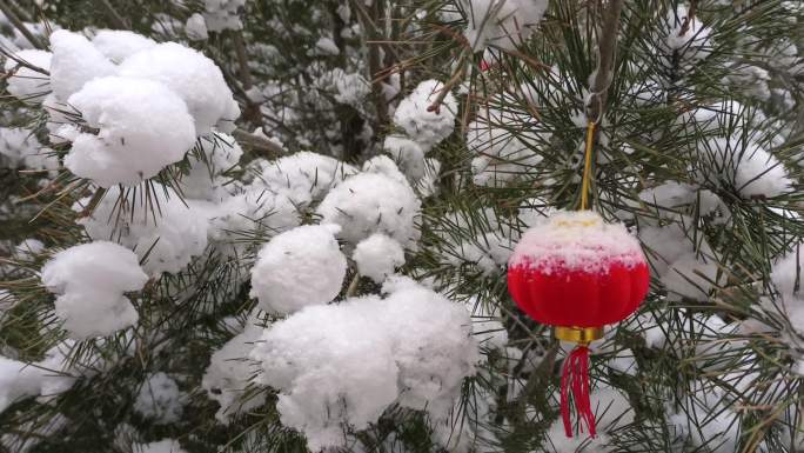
Looking at this photo, what's the depth of the snow clump at (x=94, y=287)? About 38.5 centimeters.
please estimate depth for the yellow hanging cord About 32.1 centimeters.
For this image, determine the depth of the red tassel streamer. About 33.7 centimeters.
Work out how far the point at (x=228, y=365) is from the camera's viewpoint. About 47.7 centimeters.
